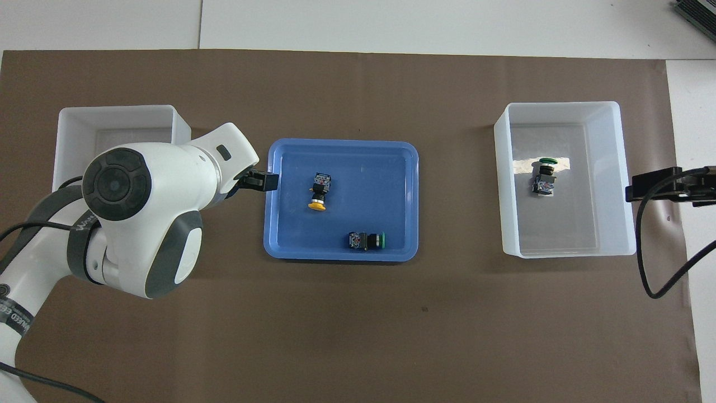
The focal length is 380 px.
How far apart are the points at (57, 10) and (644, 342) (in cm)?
158.3
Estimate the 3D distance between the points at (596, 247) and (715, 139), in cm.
39.5
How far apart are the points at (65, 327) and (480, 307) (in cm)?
90.4
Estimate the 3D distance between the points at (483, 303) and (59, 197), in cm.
78.2
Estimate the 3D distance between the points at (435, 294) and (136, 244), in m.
0.628
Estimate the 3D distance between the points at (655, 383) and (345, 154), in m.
0.846
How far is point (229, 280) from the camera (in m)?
0.854
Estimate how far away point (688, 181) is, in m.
0.418
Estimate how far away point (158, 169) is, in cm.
38.4
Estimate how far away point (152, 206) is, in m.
0.382
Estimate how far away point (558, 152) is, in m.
0.896
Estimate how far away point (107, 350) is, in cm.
81.9
